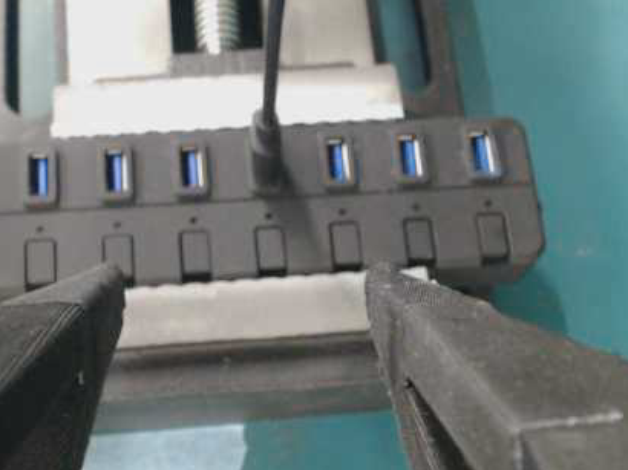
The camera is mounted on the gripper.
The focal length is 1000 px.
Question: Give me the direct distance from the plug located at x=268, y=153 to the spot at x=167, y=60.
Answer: 7.3 cm.

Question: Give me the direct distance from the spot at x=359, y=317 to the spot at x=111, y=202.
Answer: 7.5 cm.

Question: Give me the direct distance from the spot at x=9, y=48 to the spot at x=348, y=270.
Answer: 15.3 cm.

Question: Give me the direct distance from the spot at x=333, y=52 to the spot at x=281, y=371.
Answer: 11.2 cm.

